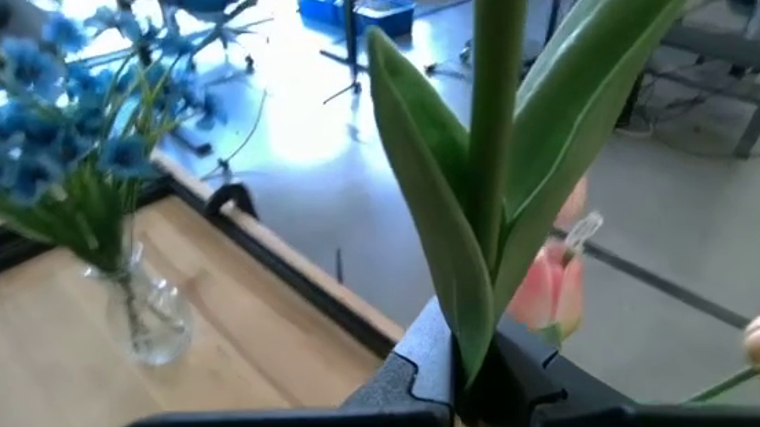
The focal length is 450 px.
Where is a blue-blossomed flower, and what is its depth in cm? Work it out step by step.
Location: (64, 33)
Opposite edges: (46, 22), (86, 46)
Size in the image = √((86 − 46)² + (46 − 22)²) = 47 px
Real size ≈ 3.4 cm
Depth = focal length × real size ÷ size in the image = 450 × 3.4 ÷ 47 = 32.6 cm
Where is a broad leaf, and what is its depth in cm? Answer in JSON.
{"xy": [577, 86], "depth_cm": 8.1}
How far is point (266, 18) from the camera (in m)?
3.715
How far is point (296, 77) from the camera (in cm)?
317.3
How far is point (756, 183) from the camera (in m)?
2.334
